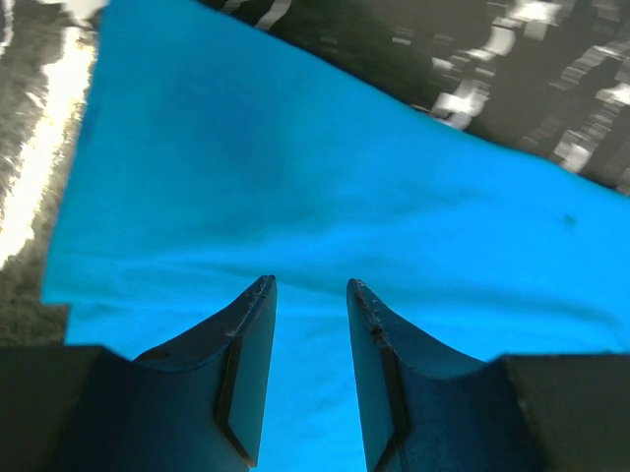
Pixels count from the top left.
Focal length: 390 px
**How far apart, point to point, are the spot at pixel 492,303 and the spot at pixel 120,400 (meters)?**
0.241 meters

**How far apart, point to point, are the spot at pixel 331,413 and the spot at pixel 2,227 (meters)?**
0.200 meters

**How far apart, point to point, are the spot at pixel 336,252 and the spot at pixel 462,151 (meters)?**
0.076 meters

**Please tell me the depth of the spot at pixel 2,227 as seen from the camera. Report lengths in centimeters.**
13.6 centimeters

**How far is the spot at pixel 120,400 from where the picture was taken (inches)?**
1.6 inches

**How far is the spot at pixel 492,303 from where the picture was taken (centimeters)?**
24.2 centimeters

